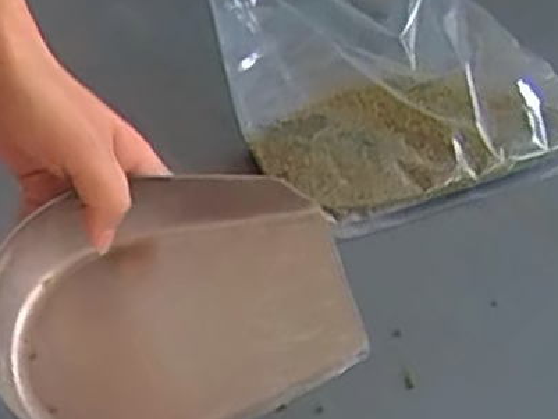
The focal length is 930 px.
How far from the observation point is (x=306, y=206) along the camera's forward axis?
1.508 feet

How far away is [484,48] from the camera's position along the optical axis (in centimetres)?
76.3

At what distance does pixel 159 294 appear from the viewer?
48.5cm

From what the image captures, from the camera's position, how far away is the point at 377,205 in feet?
2.09

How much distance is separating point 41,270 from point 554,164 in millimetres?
430

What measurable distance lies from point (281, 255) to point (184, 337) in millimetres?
67

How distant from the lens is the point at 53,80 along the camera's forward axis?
16.90 inches

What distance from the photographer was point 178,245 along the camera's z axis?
0.49m

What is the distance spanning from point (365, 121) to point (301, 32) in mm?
115

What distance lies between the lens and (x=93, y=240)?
0.44 meters

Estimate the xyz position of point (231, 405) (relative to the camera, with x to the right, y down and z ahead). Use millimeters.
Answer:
(-23, 96, 460)

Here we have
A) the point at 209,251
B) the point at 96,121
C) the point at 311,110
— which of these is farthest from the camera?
the point at 311,110

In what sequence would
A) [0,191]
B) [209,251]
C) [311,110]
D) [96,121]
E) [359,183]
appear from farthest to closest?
[311,110]
[359,183]
[0,191]
[209,251]
[96,121]

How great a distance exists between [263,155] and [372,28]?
0.18m

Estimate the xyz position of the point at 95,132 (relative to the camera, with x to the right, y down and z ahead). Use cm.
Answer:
(-8.3, -3.5, 42.9)

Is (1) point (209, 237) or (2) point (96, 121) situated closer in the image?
(2) point (96, 121)

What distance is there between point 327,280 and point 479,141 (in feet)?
0.88

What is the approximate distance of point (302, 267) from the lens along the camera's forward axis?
45.0cm

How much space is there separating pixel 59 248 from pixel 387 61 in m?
0.39

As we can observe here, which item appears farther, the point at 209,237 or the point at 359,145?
the point at 359,145

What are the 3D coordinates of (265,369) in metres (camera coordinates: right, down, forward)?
(-0.007, 0.077, 0.452)

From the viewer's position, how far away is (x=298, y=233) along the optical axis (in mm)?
457

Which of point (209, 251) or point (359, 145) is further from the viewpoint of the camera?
point (359, 145)
